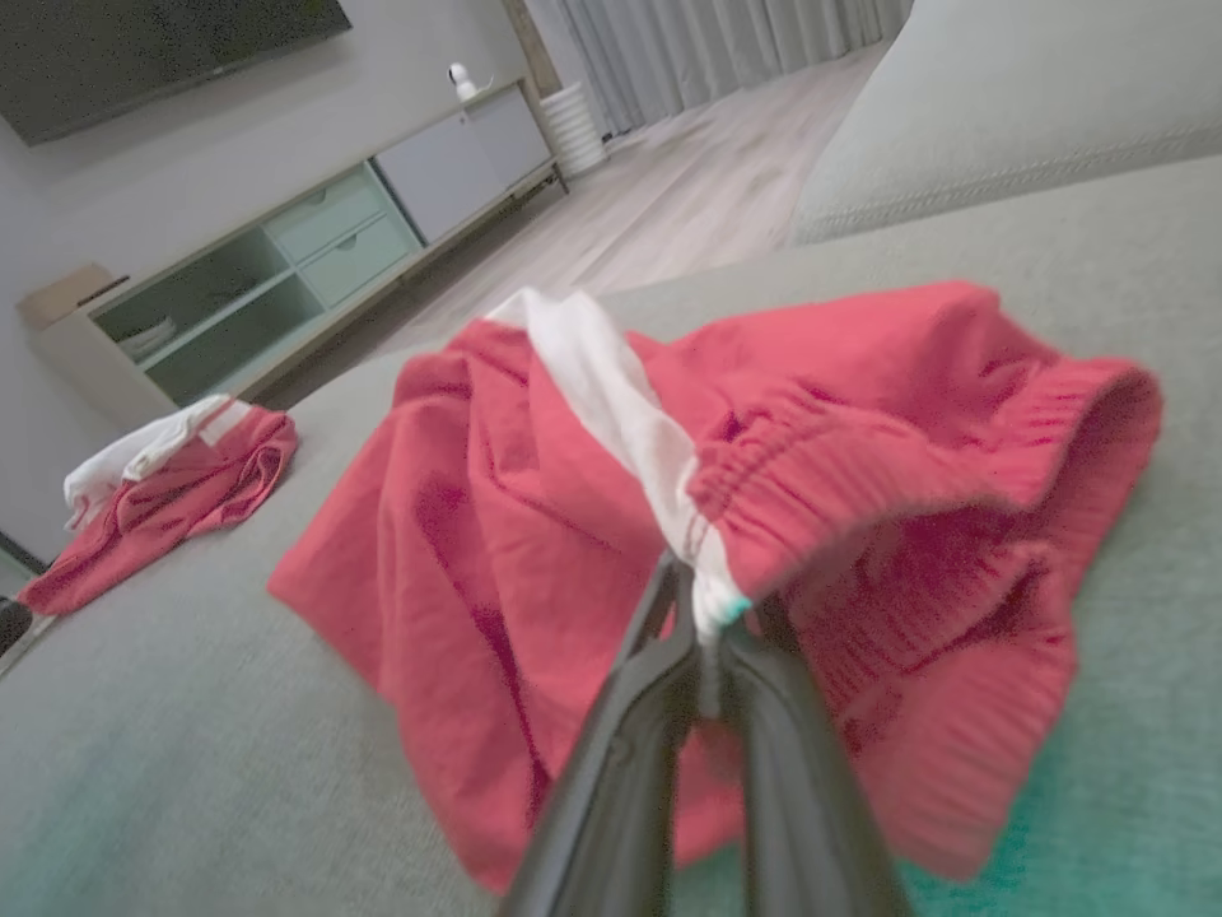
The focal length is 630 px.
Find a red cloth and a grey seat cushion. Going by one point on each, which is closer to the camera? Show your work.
Red cloth: at (196, 498), depth ≈ 36.8 cm
Grey seat cushion: at (1034, 93), depth ≈ 45.2 cm
Comparison: 36.8 < 45.2
Closer: red cloth
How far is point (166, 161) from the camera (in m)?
1.831
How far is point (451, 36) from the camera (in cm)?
272.7
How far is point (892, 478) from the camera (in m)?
0.091
